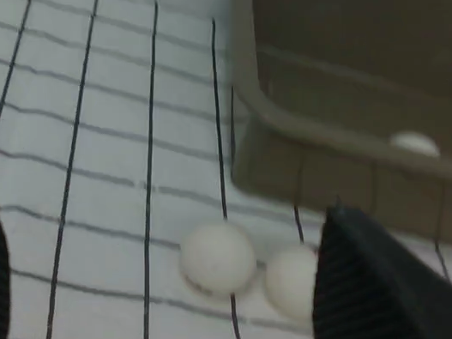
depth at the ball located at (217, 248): 39 centimetres
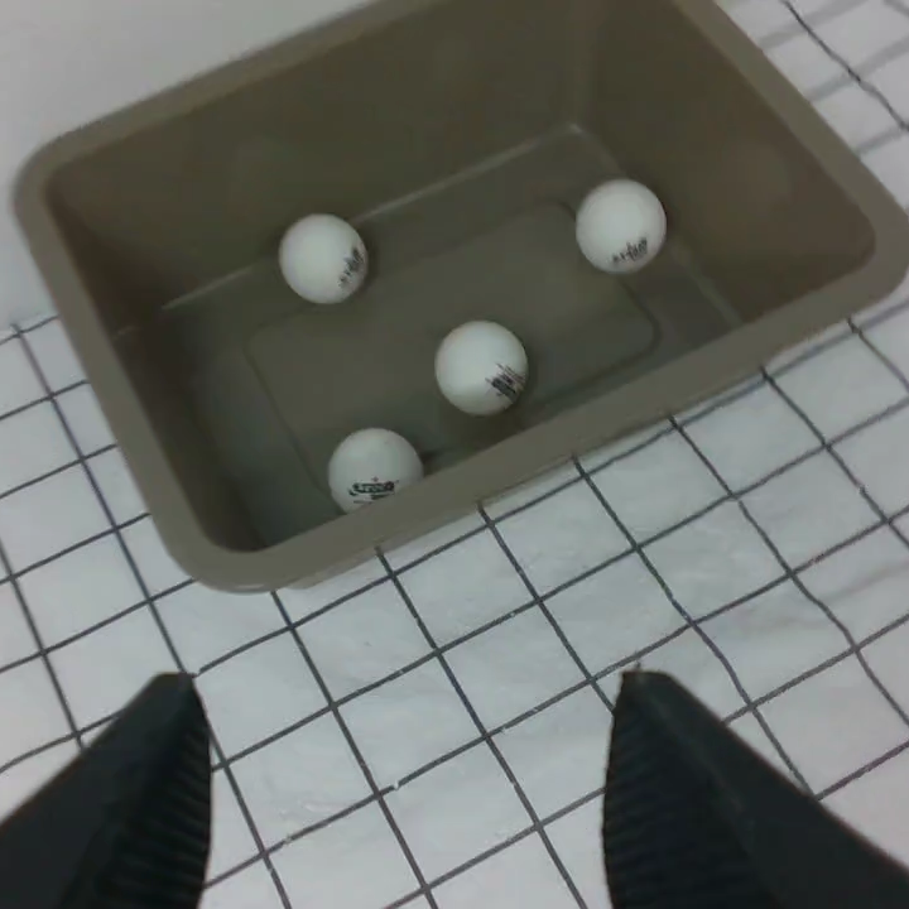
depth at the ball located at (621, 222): 54 centimetres
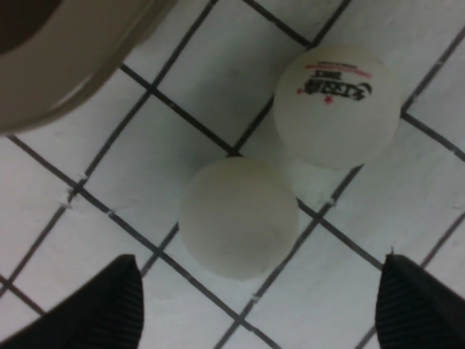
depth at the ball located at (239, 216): 14 centimetres
